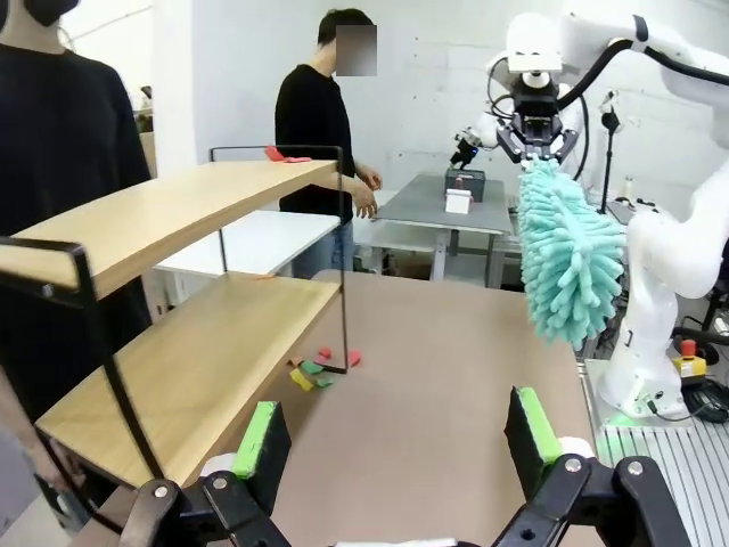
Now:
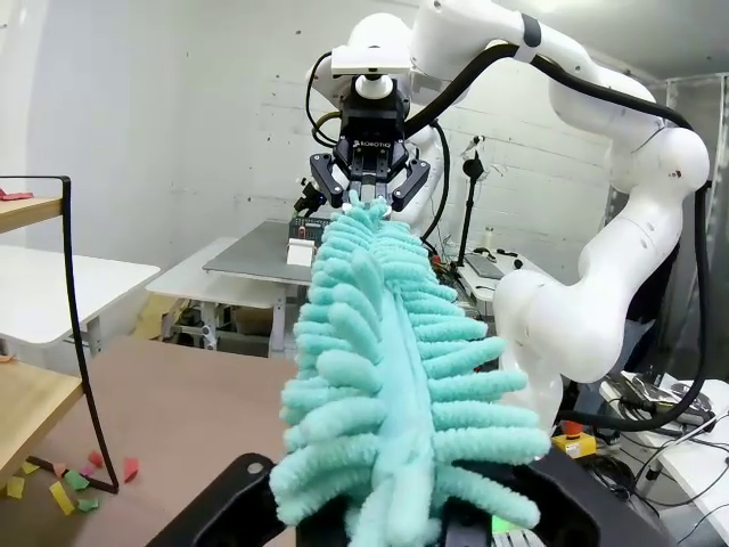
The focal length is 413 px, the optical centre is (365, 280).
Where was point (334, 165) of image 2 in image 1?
[512, 133]
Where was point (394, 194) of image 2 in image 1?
[556, 154]
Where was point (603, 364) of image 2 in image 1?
[706, 283]
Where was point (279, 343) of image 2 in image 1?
[440, 281]
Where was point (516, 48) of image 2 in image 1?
[631, 42]
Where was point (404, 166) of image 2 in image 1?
[560, 133]
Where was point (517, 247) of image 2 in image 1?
[655, 197]
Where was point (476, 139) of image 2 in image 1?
[611, 94]
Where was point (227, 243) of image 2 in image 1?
[384, 195]
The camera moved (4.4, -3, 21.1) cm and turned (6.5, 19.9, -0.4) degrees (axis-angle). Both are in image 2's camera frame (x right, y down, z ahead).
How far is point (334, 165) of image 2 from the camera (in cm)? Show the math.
Same point in image 1: (512, 133)
Lens distortion: too large to triangulate
Depth by eye ≈ 43.4 cm
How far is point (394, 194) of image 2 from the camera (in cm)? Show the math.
Same point in image 1: (556, 154)
Lens distortion: too large to triangulate
Depth by eye ≈ 40.2 cm
